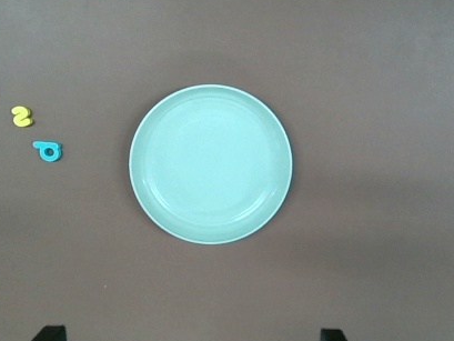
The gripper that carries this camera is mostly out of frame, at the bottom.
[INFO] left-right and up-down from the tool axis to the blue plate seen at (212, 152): Left 0.1 in, up 2.0 in.
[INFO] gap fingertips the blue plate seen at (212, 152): 15.2 in.
